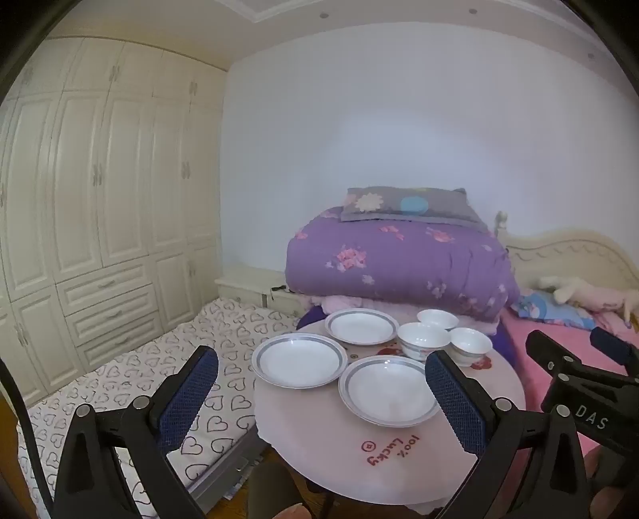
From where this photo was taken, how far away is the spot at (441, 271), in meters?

0.820 m

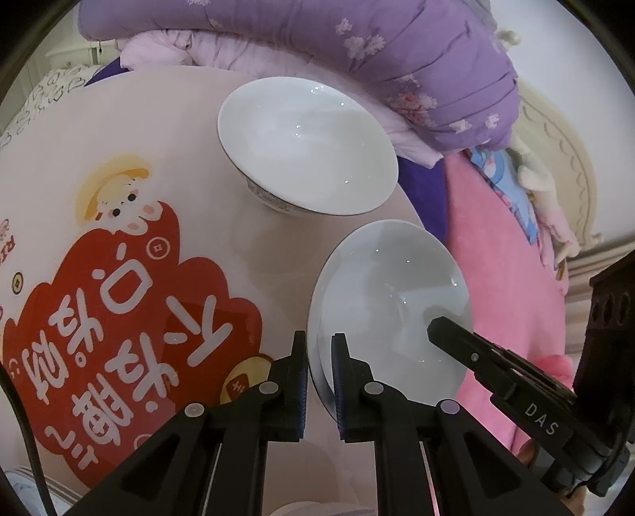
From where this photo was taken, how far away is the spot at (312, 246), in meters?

0.214 m

